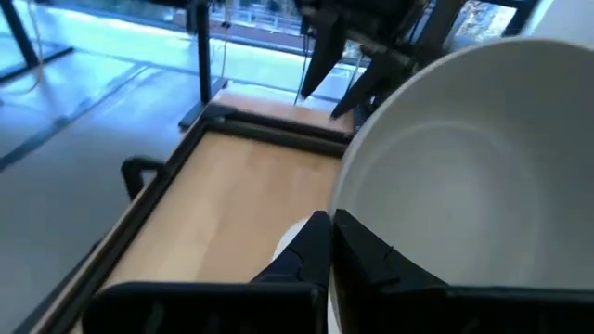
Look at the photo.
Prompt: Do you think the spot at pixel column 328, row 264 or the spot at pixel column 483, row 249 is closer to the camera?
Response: The spot at pixel column 328, row 264.

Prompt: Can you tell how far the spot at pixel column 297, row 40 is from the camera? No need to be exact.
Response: 311 centimeters.

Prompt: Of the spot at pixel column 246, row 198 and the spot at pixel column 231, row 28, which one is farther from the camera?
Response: The spot at pixel column 231, row 28.

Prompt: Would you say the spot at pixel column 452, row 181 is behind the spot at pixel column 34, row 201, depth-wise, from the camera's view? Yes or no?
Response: No.

